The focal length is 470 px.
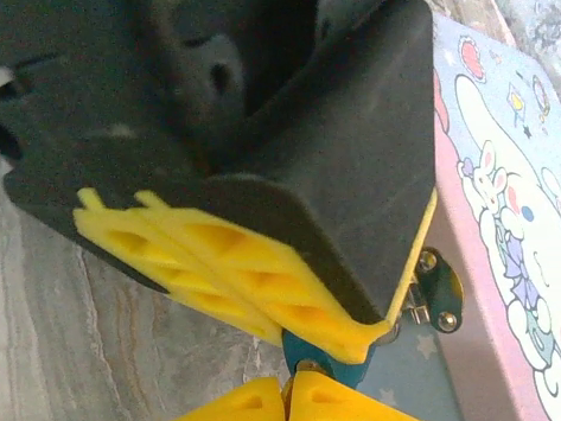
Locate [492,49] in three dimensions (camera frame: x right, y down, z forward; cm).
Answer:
(8.5, -6.5, 18.7)

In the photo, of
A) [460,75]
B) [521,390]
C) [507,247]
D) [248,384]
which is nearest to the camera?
[248,384]

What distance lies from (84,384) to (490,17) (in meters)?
0.433

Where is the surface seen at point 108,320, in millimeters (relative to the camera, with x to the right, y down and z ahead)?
(-49, 32, 132)

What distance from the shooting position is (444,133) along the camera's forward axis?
5.13 inches

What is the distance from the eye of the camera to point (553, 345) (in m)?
0.125

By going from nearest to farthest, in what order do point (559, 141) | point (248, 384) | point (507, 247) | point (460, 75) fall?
point (248, 384) < point (507, 247) < point (460, 75) < point (559, 141)

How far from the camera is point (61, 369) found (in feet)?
0.394

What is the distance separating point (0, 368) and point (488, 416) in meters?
0.119

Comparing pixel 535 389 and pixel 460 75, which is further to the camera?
pixel 460 75

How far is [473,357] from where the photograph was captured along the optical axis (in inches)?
4.39

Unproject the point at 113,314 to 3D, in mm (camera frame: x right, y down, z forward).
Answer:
(-48, 30, 133)

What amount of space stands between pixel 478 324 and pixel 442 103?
66 millimetres

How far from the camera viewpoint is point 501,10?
44.2 centimetres

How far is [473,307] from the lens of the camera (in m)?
0.112

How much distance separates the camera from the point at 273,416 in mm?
73

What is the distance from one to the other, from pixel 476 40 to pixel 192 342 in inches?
6.00

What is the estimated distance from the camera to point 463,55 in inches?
6.51

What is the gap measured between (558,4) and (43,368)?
0.481 metres

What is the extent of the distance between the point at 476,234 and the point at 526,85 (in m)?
0.100

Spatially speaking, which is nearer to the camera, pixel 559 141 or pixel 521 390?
pixel 521 390

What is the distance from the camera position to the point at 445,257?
0.382ft
